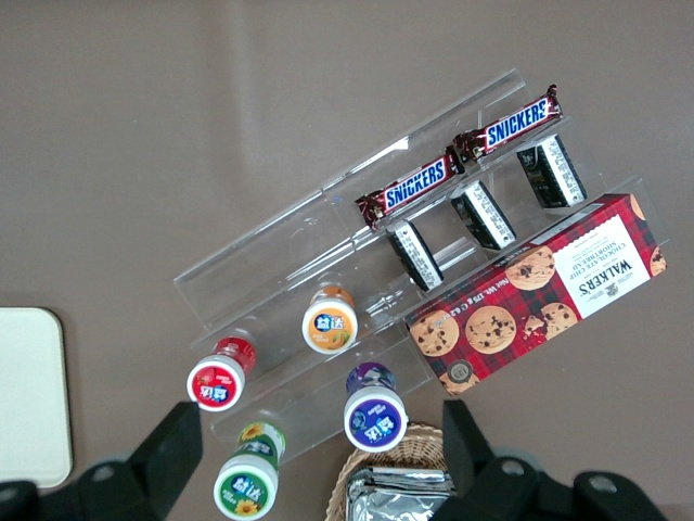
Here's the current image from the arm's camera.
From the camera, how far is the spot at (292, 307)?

23.0 inches

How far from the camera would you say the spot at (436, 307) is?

17.1 inches

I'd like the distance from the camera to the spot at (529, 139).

17.3 inches

